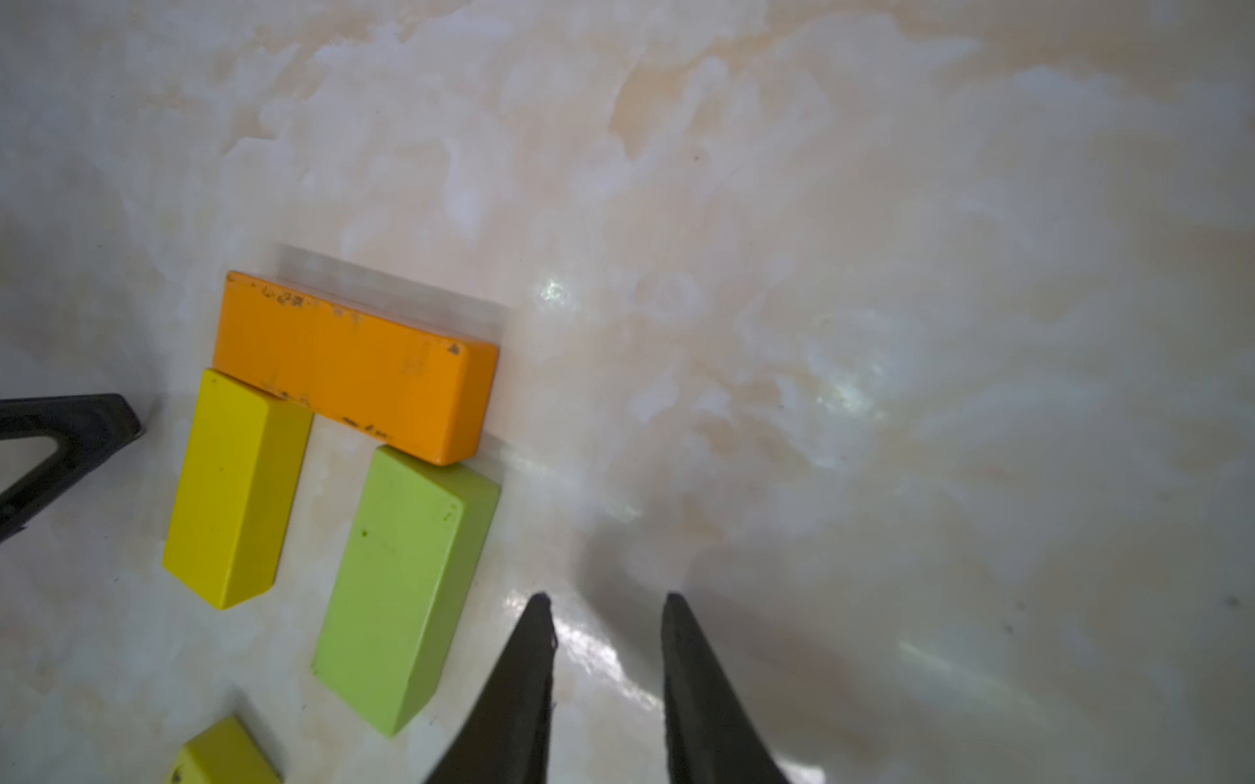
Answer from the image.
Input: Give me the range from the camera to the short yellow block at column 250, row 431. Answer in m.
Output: About 0.124 metres.
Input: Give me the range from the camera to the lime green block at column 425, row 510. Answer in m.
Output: About 0.105 metres.
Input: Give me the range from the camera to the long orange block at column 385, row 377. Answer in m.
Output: About 0.110 metres.
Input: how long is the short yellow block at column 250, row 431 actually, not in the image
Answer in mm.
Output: About 61 millimetres.
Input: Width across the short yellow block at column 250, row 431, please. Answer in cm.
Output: About 3.2 centimetres.
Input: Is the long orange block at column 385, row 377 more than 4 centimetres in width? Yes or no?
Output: No.
